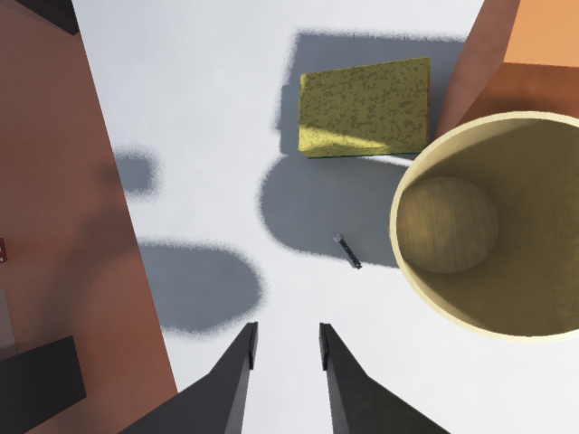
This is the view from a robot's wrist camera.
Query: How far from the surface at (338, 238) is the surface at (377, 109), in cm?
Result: 10.5
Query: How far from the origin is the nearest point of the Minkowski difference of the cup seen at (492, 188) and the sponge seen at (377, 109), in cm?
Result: 1.9
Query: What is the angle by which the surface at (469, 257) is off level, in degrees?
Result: 0
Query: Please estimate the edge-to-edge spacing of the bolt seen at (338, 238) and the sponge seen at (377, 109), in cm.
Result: 6.6
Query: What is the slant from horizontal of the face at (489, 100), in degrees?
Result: 90
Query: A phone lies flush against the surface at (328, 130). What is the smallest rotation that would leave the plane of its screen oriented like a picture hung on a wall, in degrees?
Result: 90
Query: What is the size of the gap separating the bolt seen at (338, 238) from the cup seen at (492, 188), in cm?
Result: 2.9
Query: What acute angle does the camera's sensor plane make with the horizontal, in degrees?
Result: 18
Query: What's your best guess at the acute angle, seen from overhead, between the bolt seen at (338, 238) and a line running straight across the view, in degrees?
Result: 55
